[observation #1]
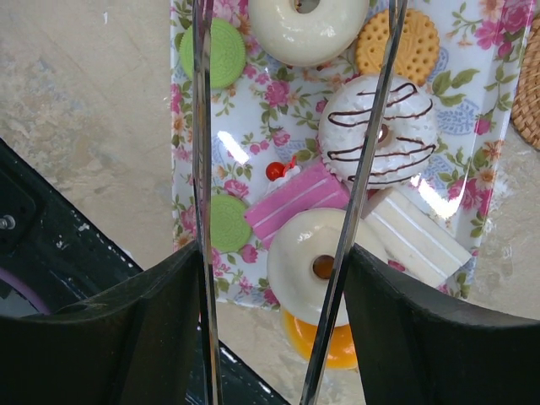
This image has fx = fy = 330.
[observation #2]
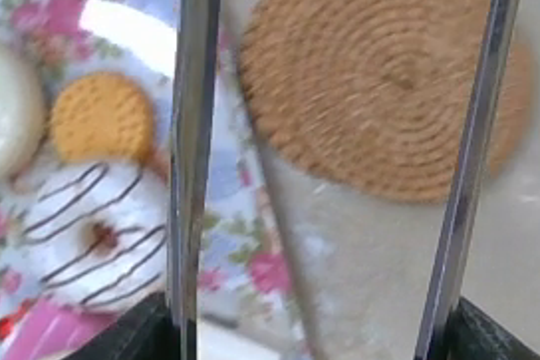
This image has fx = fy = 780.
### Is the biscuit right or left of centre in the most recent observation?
left

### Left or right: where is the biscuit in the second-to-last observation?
right

